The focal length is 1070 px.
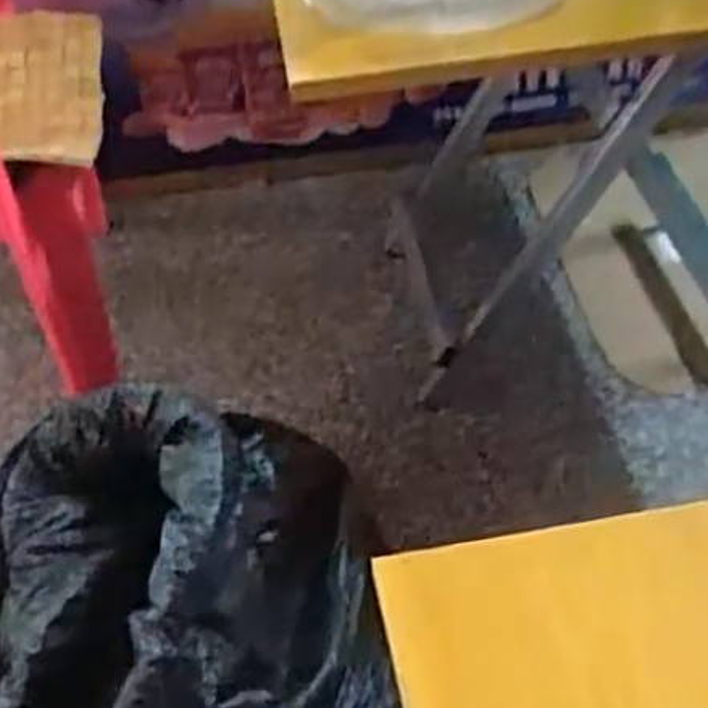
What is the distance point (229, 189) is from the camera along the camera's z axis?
4.875 ft

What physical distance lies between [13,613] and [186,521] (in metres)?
0.169

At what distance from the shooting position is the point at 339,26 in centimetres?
70.1

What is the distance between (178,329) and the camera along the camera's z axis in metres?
1.289

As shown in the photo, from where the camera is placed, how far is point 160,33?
1314 millimetres

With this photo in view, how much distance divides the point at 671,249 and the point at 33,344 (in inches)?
31.12

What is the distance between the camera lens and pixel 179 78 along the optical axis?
1374mm

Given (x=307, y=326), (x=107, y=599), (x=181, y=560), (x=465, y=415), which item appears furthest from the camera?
(x=307, y=326)

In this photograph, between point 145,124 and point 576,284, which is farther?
point 145,124

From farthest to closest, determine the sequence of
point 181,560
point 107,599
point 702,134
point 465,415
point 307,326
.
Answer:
point 702,134, point 307,326, point 465,415, point 107,599, point 181,560

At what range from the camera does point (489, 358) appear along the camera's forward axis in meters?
1.151

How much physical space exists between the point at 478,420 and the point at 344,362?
17.4cm

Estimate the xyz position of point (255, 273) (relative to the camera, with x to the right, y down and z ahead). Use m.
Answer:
(-0.125, -0.102, 1.355)

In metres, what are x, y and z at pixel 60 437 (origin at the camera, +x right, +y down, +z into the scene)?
(-0.226, 0.065, 0.820)

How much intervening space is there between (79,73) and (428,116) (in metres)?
0.542

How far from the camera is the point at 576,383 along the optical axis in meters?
1.159

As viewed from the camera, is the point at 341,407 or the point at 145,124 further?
the point at 145,124

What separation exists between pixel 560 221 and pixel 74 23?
1.923ft

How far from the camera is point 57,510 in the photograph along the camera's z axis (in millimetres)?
797

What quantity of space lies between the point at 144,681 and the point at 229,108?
0.931m

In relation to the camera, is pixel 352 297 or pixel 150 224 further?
pixel 150 224

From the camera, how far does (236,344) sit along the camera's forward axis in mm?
1257

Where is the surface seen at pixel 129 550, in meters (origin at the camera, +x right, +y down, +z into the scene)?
(-0.162, 0.142, 0.775)
